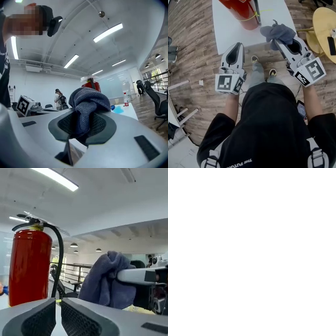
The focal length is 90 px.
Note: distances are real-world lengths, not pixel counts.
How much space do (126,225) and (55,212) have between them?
11.544ft

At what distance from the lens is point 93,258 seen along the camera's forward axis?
5237mm

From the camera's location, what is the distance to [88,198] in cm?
338.2

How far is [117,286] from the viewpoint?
189 mm

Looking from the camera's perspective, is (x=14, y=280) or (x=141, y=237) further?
(x=141, y=237)

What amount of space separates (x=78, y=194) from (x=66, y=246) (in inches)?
113.50

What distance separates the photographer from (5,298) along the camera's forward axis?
480 mm

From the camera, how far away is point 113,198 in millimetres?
2809

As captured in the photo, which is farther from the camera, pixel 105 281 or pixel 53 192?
pixel 53 192

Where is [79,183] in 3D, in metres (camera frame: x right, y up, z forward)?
(-0.047, 2.307, 2.727)

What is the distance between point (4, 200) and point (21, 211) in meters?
1.041

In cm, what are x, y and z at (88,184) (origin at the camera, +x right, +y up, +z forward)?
(25.4, 226.7, 281.7)

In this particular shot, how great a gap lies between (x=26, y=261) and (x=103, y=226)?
3081 mm

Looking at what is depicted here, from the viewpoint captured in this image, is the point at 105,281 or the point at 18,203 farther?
the point at 18,203

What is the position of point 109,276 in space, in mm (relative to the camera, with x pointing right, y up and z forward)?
(53, -49, 190)

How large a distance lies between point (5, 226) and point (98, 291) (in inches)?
221.88

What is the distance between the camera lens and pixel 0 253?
341.7cm

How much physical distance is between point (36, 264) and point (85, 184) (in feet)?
11.417

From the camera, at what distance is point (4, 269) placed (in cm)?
353.0

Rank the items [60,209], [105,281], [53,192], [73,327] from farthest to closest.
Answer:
1. [60,209]
2. [53,192]
3. [105,281]
4. [73,327]

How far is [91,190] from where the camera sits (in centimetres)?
307.7

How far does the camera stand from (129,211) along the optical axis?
2.548 m

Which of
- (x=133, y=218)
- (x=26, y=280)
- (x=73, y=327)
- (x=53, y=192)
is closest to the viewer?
(x=73, y=327)
